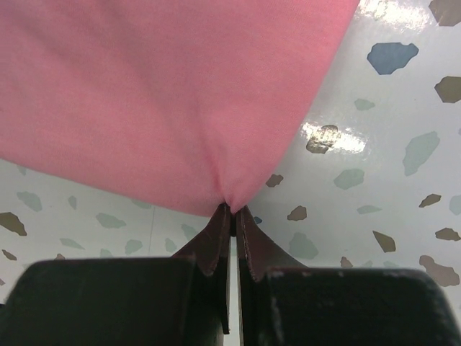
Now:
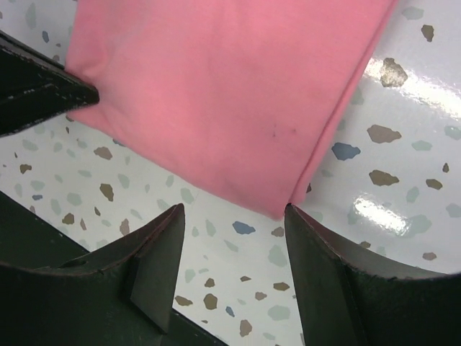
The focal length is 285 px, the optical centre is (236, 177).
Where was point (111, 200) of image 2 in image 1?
[23, 234]
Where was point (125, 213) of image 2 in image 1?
[54, 247]
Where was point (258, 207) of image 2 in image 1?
moved
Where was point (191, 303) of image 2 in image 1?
hidden
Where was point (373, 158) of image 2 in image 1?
[442, 56]
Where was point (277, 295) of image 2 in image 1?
hidden
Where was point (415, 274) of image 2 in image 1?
on the gripper
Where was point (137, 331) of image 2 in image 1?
on the gripper
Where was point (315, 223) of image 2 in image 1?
on the gripper
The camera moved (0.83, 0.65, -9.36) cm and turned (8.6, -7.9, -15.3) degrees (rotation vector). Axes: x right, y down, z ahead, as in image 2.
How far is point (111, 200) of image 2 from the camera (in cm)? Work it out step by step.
Match in image 1: (23, 234)
Lens distortion: small
With the camera's turn undone = (23, 234) rotated by (-8.6, 7.9, 15.3) degrees = (62, 222)
Disparity in x = 62 − 111 = -49 px
Pixels from centre = 62 − 236 = -174 px
Depth = (focal length × move right − pixels from centre × move ahead) ÷ disparity = (285 × 0.83 − (-174) × (-9.36)) ÷ (-49) = (236.55 − 1628.64) ÷ (-49) = -1392.09 ÷ (-49) = 28.4 cm
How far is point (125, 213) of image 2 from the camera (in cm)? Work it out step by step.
Match in image 1: (54, 247)
Lens distortion: small
With the camera's turn undone = (54, 247) rotated by (-8.6, 7.9, 15.3) degrees = (83, 242)
Disparity in x = 83 − 125 = -42 px
Pixels from centre = 83 − 236 = -153 px
Depth = (focal length × move right − pixels from centre × move ahead) ÷ disparity = (285 × 0.83 − (-153) × (-9.36)) ÷ (-42) = (236.55 − 1432.08) ÷ (-42) = -1195.53 ÷ (-42) = 28.5 cm
